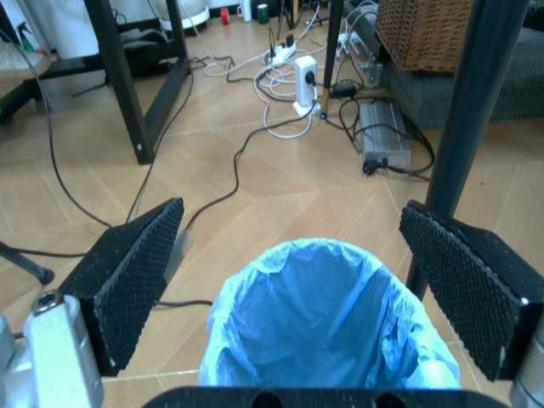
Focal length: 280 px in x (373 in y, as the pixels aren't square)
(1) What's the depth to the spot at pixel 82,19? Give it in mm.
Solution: ~1940 mm.
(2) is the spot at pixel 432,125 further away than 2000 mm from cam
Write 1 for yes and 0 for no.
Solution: 0
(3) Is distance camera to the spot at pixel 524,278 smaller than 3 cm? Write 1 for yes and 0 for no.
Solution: 0
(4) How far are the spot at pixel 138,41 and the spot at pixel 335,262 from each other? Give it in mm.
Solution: ~1579 mm.
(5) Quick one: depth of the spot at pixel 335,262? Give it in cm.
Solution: ~38.2 cm.
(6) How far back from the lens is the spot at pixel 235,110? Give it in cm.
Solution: ~125.8 cm.
